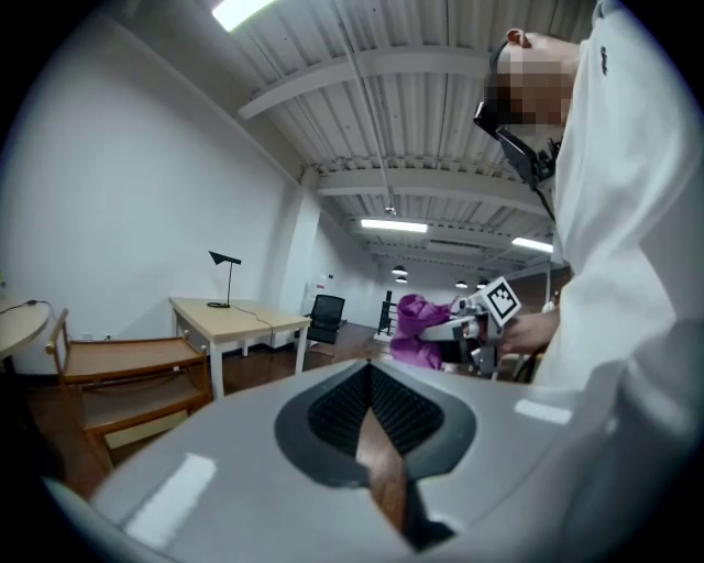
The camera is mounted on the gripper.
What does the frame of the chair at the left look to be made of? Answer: It looks like it's made of wood.
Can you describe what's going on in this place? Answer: A person in a white top is standing at the right, with a gripper device near their hand and a bunched purple cloth beside it. Behind them is a large, pale room with wooden-topped furniture, a black lamp and a ribbed ceiling with bright strip lights. The view is wide and rounded, with the camera's own gripper at the bottom.
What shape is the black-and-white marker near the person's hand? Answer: It is square, tilted onto a corner.
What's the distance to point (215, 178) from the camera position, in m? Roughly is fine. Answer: Around 1.2 m.
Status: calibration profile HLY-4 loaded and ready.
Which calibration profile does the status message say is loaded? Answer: The loaded calibration profile is HLY-4.
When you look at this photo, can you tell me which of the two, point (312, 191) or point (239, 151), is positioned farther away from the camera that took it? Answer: Point (312, 191).
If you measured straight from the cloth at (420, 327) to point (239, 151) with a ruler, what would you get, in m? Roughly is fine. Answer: Around 2.3 m.
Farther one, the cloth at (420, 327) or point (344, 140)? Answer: Point (344, 140).
